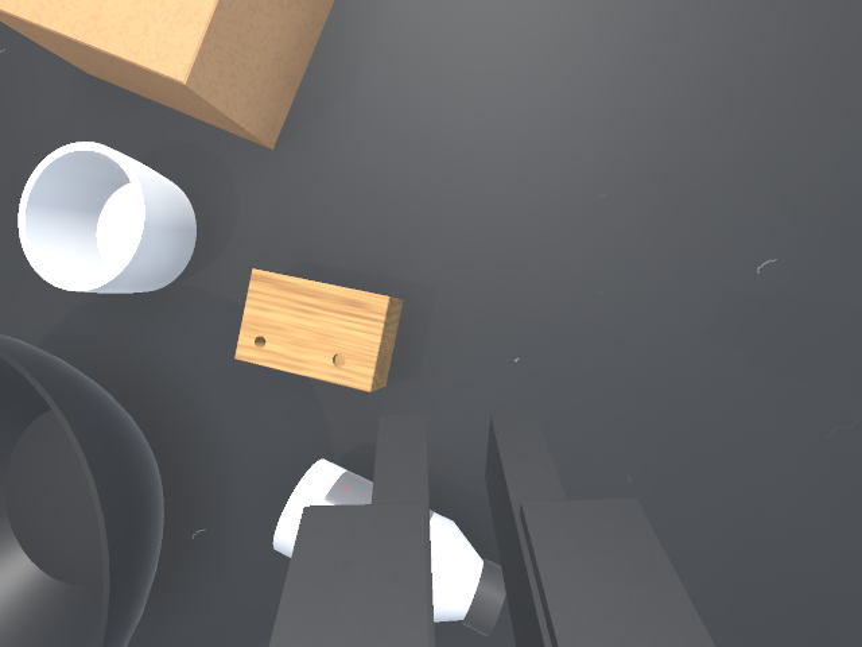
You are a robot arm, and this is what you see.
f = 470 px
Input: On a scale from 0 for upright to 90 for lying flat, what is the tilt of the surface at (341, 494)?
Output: ~33 degrees
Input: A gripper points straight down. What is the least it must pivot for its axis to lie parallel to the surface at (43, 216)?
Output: ~2 degrees
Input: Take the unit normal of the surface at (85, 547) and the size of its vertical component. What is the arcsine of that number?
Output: ~90 degrees
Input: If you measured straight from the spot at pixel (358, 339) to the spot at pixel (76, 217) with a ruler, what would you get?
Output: ~19.8 centimeters
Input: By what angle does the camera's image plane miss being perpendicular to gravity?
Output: ~11 degrees
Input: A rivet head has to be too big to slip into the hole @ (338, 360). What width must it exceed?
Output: ~0.7 centimeters
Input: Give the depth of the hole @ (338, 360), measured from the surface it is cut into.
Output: ~0.4 centimeters
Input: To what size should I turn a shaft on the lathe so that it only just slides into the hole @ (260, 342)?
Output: ~0.6 centimeters
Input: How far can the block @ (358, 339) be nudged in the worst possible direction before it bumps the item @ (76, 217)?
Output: ~5.6 centimeters
